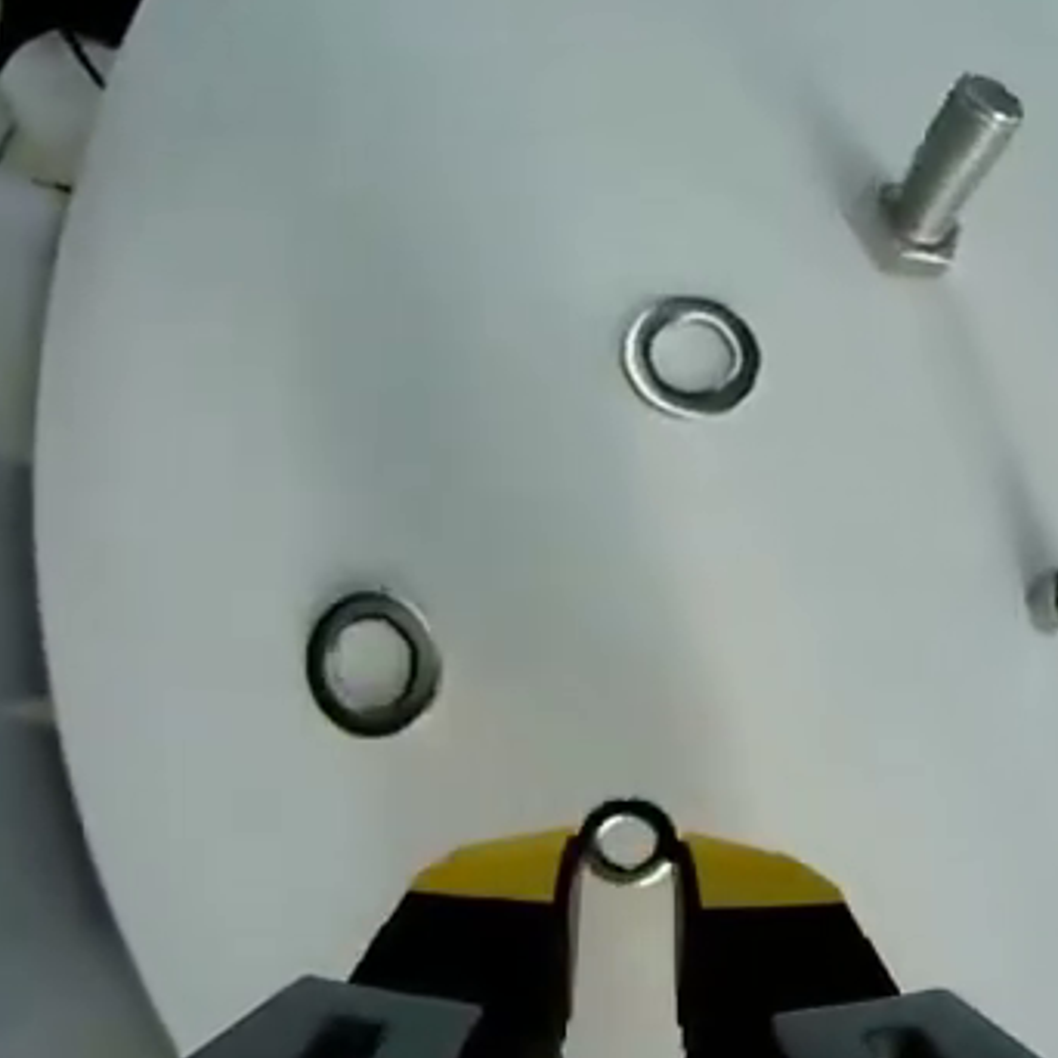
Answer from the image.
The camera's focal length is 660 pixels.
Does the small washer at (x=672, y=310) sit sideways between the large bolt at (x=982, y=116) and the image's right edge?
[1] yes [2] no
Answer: 2
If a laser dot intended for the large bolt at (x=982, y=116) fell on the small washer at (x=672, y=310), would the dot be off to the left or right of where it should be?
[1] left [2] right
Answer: 1
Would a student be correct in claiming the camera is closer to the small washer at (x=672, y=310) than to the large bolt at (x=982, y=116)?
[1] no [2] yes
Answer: 1
